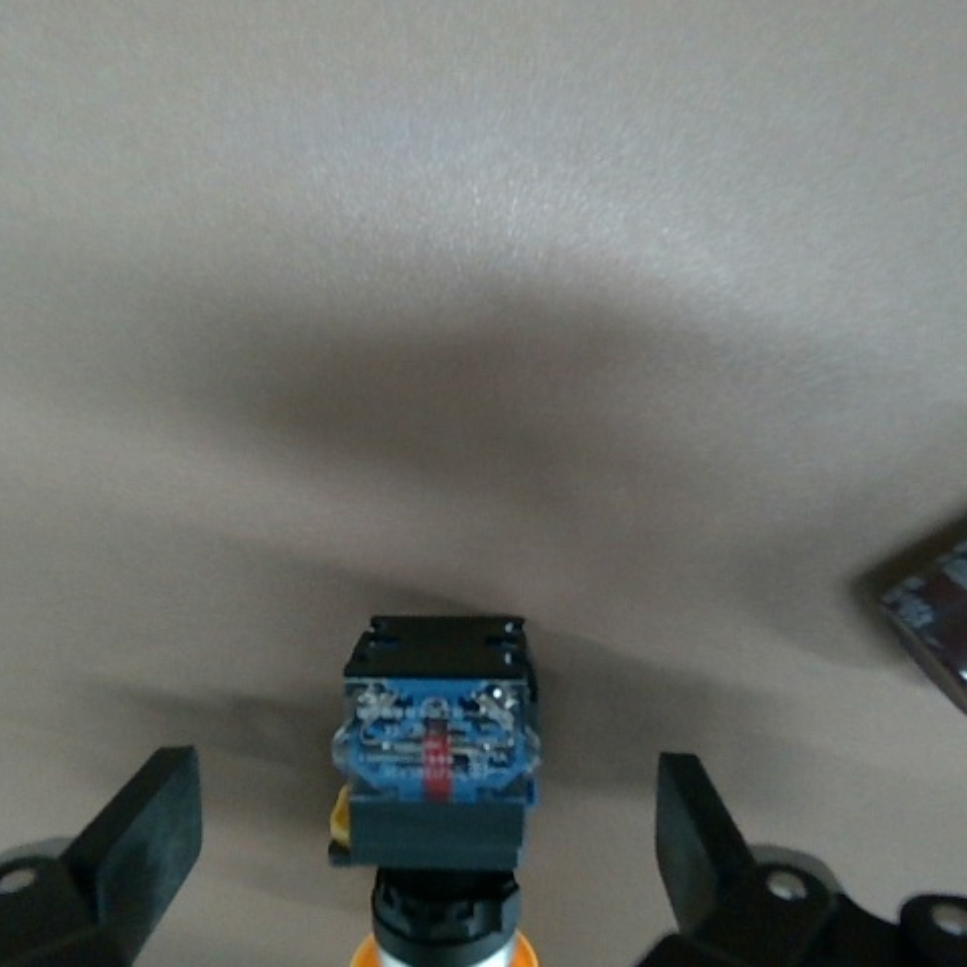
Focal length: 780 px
shift to point the fingers at the button @ <436, 756>: right 0.2cm, up 1.5cm
depth at the button @ <436, 756>: 13.8cm
